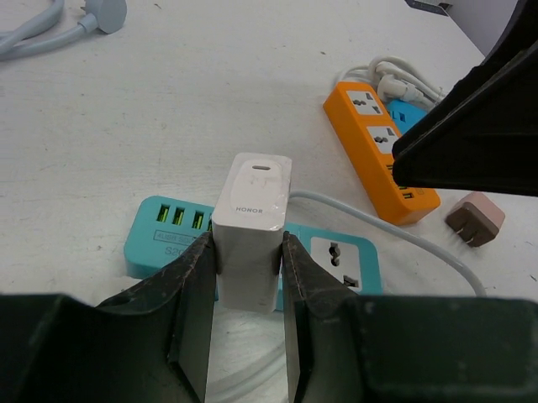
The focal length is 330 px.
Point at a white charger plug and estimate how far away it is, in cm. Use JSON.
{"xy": [253, 205], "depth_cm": 13.4}
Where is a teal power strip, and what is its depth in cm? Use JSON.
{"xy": [340, 256], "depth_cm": 21.5}
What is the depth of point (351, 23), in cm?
50.2
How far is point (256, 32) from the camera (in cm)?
40.3
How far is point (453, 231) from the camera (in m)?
0.330
